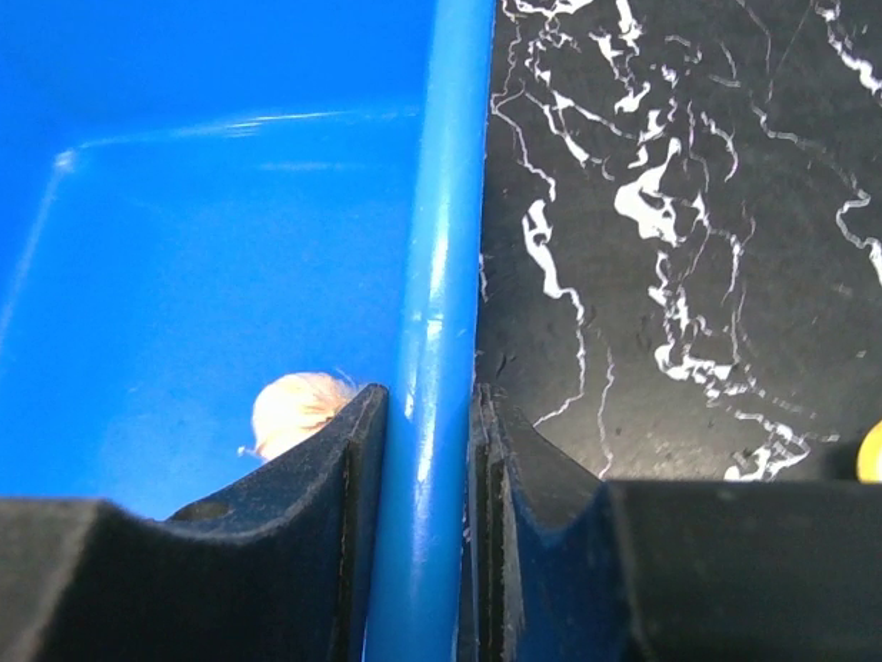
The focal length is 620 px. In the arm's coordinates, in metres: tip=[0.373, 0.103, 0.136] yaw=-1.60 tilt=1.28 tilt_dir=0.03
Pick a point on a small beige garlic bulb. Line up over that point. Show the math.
Small beige garlic bulb: at (303, 398)
Spot straight below the gripper: (428, 396)
Error right in the image ≈ -0.065 m
Error up in the image ≈ 0.025 m
Image right, in the arm's axes = (cos(yaw), sin(yaw)) = (cos(-1.60), sin(-1.60)) = (-0.029, -1.000)
Image up, in the arm's axes = (-sin(yaw), cos(yaw)) = (1.000, -0.029)
Move = error right · image right + error up · image up = -0.065 · (-0.029, -1.000) + 0.025 · (1.000, -0.029) = (0.027, 0.064) m
New position = tip + move = (0.373, 0.103) + (0.027, 0.064) = (0.400, 0.167) m
Length of the move = √(0.027² + 0.064²) = 0.069 m
Lined up to begin with (within 0.02 m)? 0.069 ≥ 0.02, so no
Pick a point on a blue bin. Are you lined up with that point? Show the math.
Blue bin: at (169, 168)
Spot straight below the gripper: (428, 396)
Error right in the image ≈ -0.170 m
Error up in the image ≈ 0.171 m
Image right, in the arm's axes = (cos(yaw), sin(yaw)) = (cos(-1.60), sin(-1.60)) = (-0.029, -1.000)
Image up, in the arm's axes = (-sin(yaw), cos(yaw)) = (1.000, -0.029)
Move = error right · image right + error up · image up = -0.170 · (-0.029, -1.000) + 0.171 · (1.000, -0.029) = (0.176, 0.165) m
New position = tip + move = (0.373, 0.103) + (0.176, 0.165) = (0.549, 0.268) m
Length of the move = √(0.176² + 0.165²) = 0.241 m
Lined up (within 0.02 m)? 0.241 ≥ 0.02, so no
